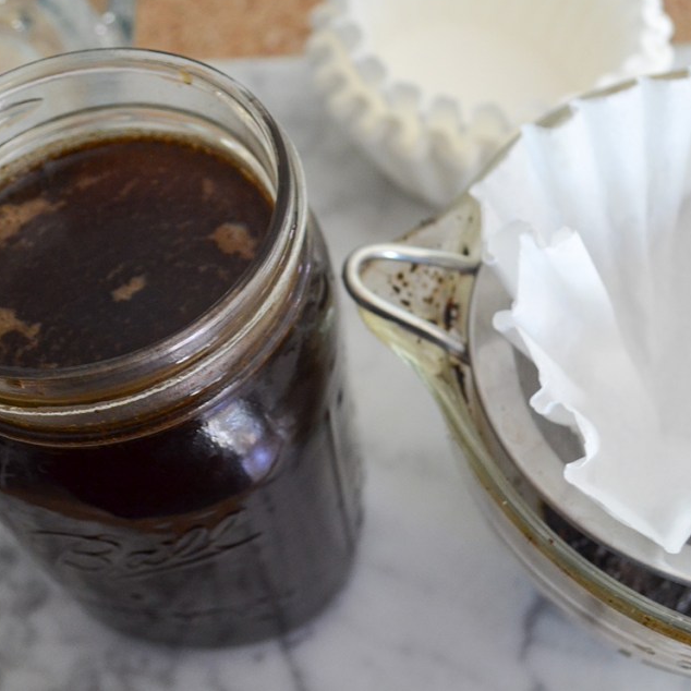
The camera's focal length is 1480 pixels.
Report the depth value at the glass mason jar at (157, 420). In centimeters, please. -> Approximately 28.3 centimeters
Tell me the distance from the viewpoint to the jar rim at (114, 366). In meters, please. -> Approximately 0.267 meters
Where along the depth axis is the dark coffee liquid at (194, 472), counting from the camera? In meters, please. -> Approximately 0.292 meters
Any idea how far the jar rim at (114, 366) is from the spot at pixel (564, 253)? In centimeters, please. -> Approximately 10.4 centimeters
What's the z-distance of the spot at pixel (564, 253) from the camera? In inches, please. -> Approximately 12.4 inches
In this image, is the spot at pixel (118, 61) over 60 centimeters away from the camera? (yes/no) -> No
